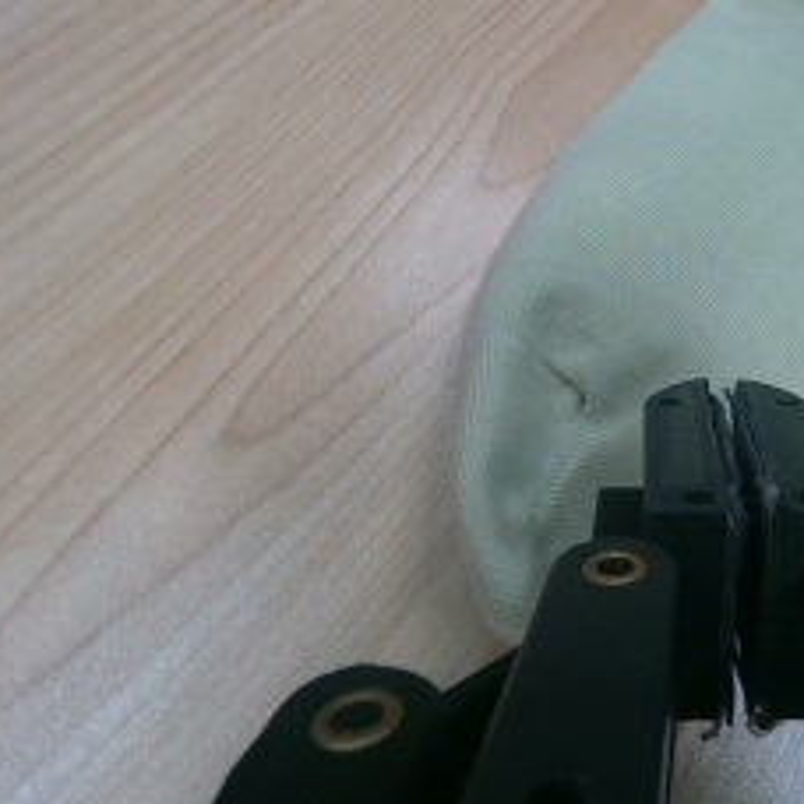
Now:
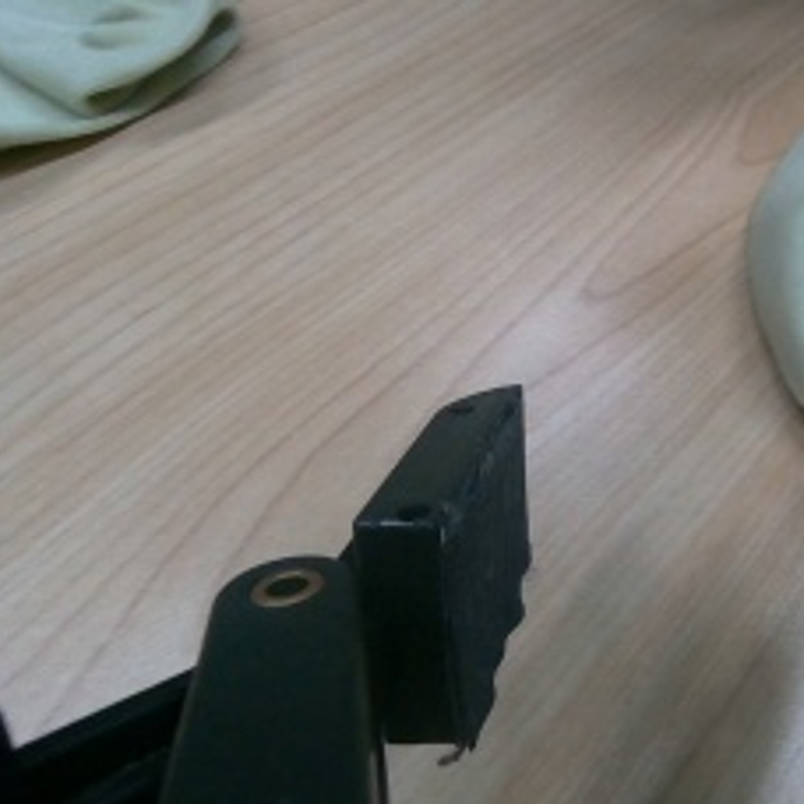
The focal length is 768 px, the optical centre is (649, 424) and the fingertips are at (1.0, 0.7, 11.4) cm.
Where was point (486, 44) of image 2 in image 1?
[120, 23]
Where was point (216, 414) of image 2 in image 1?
out of view
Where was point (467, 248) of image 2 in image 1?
[50, 378]
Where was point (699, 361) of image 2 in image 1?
[391, 529]
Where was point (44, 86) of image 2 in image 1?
out of view
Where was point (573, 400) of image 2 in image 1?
[190, 623]
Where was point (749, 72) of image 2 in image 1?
[512, 35]
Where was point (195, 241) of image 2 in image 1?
out of view
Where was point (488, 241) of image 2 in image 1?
[86, 362]
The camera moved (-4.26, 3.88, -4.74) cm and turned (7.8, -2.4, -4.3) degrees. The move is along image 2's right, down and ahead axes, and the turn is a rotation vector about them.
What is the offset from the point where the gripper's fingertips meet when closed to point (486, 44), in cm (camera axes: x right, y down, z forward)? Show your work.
Match in image 1: (120, 23)
Lens distortion: small
With the camera's turn undone = (120, 23) rotated by (-7.8, 2.4, 4.3) degrees = (221, 123)
Shift in x = 221 - 486 = -265 px
Pixels from centre = 221 - 649 = -428 px
Depth = (focal length × move right - pixels from centre × move ahead) / shift = (768 × (-4.26) - (-428) × (-4.74)) / (-265) = (-3271.68 - 2028.72) / (-265) = -5300.4 / (-265) = 20.0 cm
Right of the camera = (x - centre x) × depth / focal length = (486 - 649) × 20.0 / 768 = -4.2 cm
Down from the camera = (y - centre y) × depth / focal length = (44 - 424) × 20.0 / 768 = -9.9 cm
Offset = (right, down, depth) - fingertips = (-4.2, -9.9, 20.0) - (1.0, 0.7, 11.4) = (-5.2, -10.6, 8.6) cm
Is that point where the fingertips would close? no
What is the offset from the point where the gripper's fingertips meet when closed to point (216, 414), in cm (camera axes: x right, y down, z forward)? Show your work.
Match in image 1: out of view, so can't triangulate
Estimated depth ≈ 13.1 cm
Right of the camera = (x - centre x) × depth / focal length = (216 - 649) × 13.1 / 768 = -7.4 cm
Down from the camera = (y - centre y) × depth / focal length = (414 - 424) × 13.1 / 768 = -0.2 cm
Offset = (right, down, depth) - fingertips = (-7.4, -0.2, 13.1) - (1.0, 0.7, 11.4) = (-8.4, -0.9, 1.7) cm
Is that point where the fingertips would close? no
